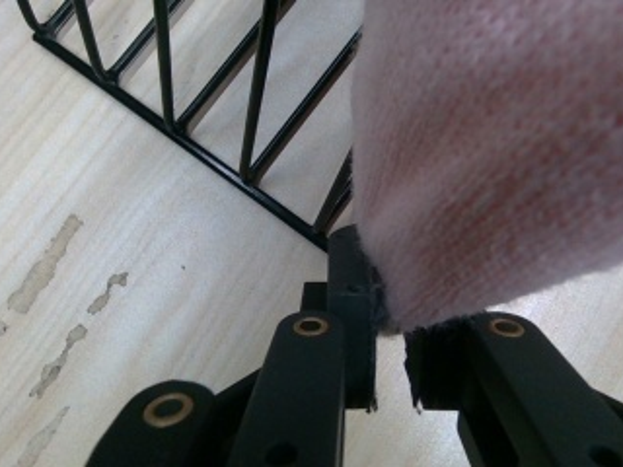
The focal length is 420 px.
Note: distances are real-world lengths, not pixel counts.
The spot at x=476, y=290 and the spot at x=30, y=366 are 15.6 centimeters apart.
The camera sees the cloth at x=553, y=146 at a depth of 5.2 centimeters.
From where the picture was taken, the spot at x=30, y=366 is about 15.4 centimeters away.
The spot at x=207, y=53 and the cloth at x=553, y=146 sit about 14.3 centimeters from each other.
